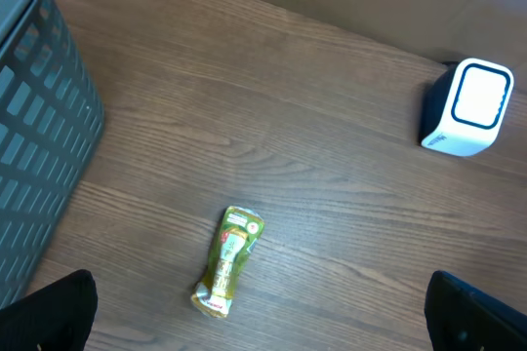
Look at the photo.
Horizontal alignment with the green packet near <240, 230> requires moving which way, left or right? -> It's left for the green packet near <240, 230>.
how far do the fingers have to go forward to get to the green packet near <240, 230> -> Around 25.6 cm to go.
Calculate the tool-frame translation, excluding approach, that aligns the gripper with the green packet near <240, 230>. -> It's 1.9 cm left and 16.3 cm down.
